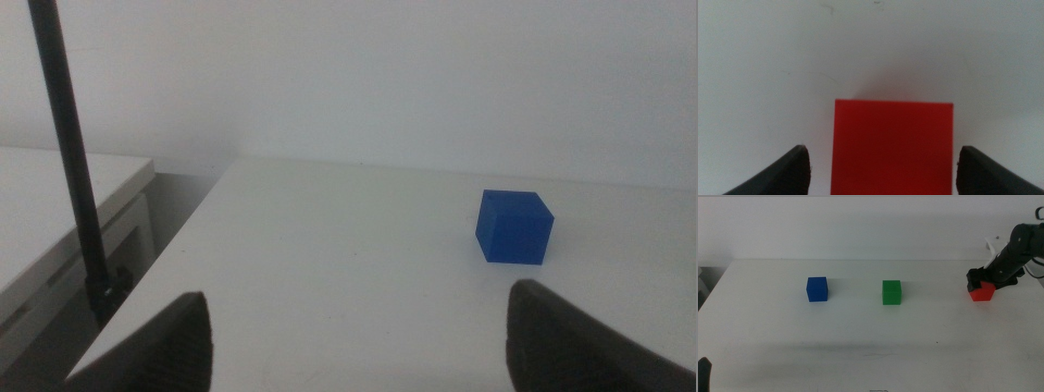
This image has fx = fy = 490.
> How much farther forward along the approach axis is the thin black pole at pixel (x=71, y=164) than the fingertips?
0.321 metres
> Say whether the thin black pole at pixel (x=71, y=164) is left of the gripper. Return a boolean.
True
